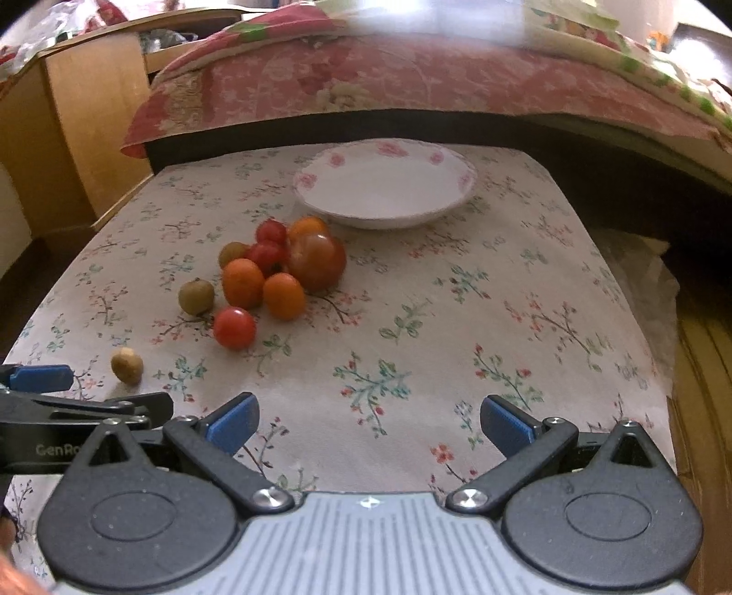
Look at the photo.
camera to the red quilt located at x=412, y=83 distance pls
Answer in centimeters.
37.0

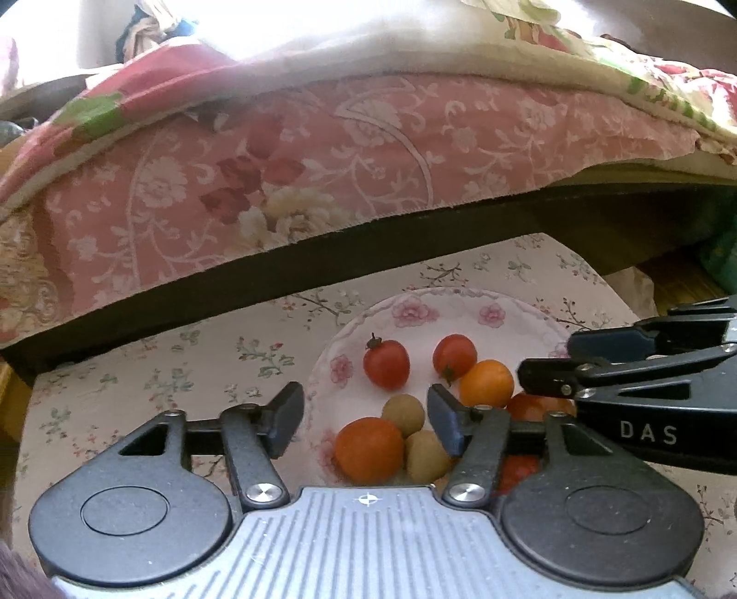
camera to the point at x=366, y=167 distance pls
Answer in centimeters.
24.7

